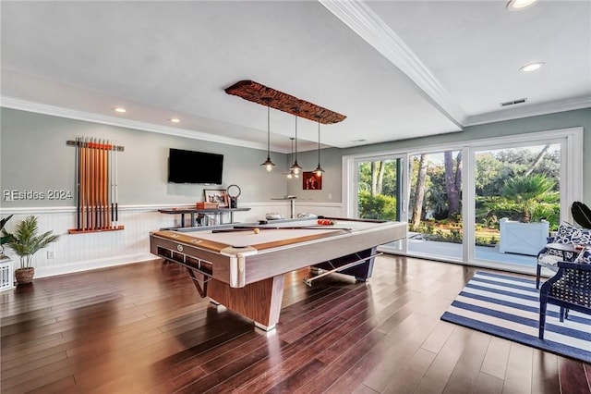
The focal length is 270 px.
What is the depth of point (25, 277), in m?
3.592
